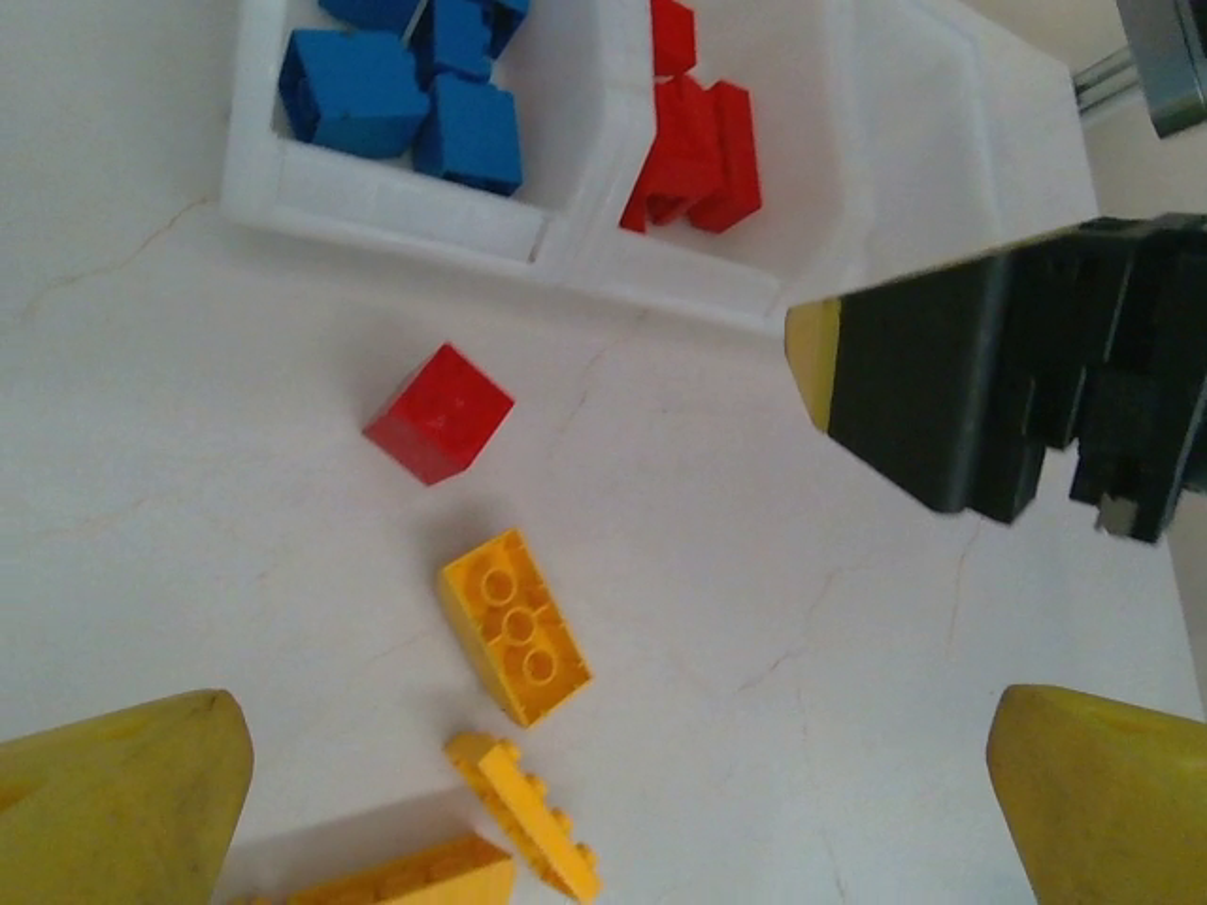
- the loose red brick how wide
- 3.2 centimeters
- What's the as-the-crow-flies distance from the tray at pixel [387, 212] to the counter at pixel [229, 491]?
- 10.5 centimeters
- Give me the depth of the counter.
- 23.8 centimeters
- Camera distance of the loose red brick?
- 24.1 centimeters
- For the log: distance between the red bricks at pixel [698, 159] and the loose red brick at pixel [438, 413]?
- 17.9 centimeters
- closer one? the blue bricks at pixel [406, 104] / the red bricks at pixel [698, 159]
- the blue bricks
